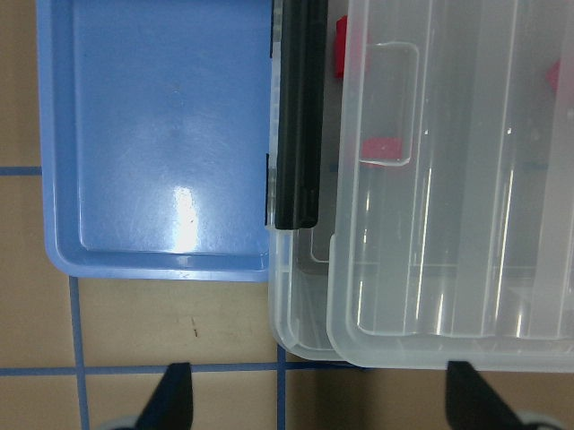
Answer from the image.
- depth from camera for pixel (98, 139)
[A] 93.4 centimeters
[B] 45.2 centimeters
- B
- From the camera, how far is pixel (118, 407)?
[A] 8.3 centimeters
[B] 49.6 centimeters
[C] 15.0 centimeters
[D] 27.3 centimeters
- B
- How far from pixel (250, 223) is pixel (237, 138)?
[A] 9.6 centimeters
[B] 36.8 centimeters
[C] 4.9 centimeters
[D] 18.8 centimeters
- A
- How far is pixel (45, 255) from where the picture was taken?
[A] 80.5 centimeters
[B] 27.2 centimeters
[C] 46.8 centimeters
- C
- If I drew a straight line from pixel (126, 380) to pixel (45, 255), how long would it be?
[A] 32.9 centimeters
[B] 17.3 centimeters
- B
